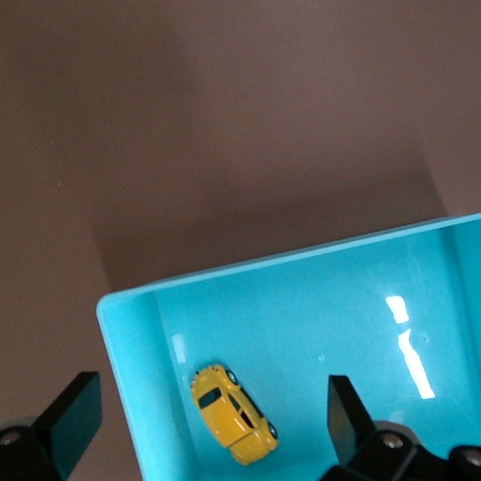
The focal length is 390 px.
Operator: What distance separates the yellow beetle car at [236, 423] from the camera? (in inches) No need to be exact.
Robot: 15 inches
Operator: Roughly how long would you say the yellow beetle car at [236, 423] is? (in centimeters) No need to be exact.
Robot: 10 centimeters
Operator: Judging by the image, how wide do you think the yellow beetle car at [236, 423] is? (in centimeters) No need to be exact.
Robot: 5 centimeters
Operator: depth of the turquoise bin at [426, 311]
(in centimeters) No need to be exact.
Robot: 37 centimeters
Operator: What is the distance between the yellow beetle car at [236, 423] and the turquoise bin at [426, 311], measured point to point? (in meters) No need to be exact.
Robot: 0.21 meters
